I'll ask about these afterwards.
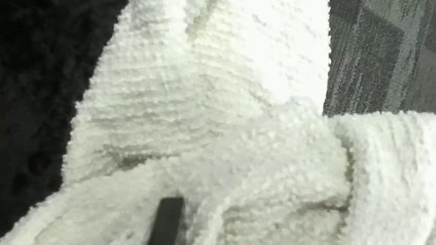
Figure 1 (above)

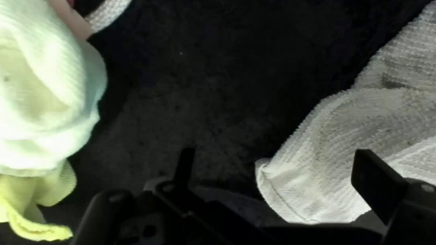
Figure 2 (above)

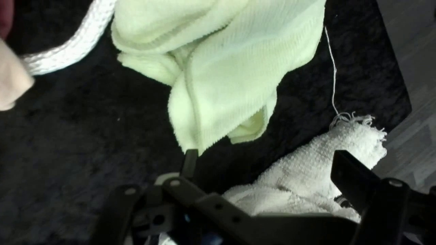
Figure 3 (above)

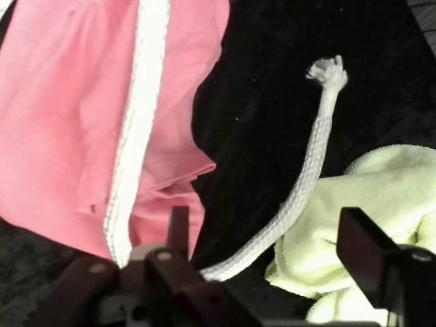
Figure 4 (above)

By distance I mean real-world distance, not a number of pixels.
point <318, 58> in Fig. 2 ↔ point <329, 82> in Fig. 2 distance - 2.4 cm
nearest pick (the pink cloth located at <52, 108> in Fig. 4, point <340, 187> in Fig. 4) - the pink cloth located at <52, 108> in Fig. 4
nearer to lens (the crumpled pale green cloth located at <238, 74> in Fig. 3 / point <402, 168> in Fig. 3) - the crumpled pale green cloth located at <238, 74> in Fig. 3
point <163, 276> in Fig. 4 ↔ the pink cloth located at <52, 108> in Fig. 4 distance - 15.5 cm
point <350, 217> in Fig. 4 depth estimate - 15.8 cm
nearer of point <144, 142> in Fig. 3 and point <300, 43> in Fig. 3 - point <300, 43> in Fig. 3
